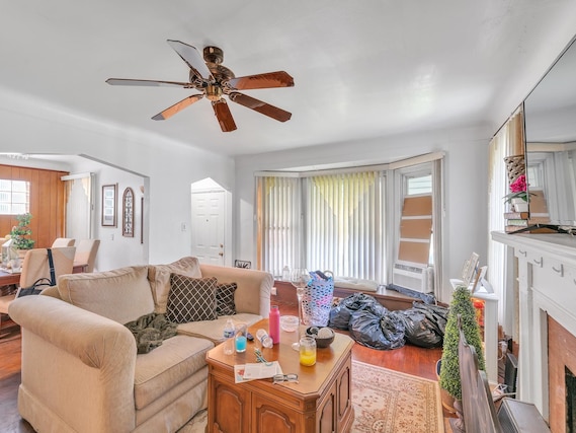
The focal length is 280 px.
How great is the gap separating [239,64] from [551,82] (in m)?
1.77

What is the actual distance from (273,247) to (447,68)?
11.8 ft

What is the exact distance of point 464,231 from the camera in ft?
11.2

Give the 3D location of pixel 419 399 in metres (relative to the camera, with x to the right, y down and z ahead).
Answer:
(1.02, 1.42, 2.24)

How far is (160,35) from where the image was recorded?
1.63 meters

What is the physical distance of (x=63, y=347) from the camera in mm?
1496

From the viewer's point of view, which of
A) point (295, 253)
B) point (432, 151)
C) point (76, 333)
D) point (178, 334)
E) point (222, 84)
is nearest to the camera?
point (76, 333)

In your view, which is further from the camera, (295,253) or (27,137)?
(295,253)

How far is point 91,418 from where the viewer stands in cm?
146

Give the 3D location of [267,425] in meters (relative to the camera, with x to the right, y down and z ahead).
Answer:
(-0.11, 1.10, 1.47)

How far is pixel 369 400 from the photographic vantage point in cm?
221

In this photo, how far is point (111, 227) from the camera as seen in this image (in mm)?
5035

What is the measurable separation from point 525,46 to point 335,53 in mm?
1174

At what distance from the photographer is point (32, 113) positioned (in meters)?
2.50

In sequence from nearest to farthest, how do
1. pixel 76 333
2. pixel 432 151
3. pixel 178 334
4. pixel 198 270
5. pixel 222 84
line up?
pixel 76 333
pixel 222 84
pixel 178 334
pixel 198 270
pixel 432 151

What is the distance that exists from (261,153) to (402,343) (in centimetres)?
343

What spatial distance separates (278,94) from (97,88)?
1.53m

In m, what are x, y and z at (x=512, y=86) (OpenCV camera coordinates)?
(1.80, -1.04, 2.34)

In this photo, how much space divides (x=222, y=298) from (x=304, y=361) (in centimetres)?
130

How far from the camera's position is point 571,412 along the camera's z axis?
138cm

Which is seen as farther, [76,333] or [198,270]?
[198,270]

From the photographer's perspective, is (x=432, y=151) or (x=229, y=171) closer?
(x=432, y=151)

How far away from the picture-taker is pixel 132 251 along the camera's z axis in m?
4.76
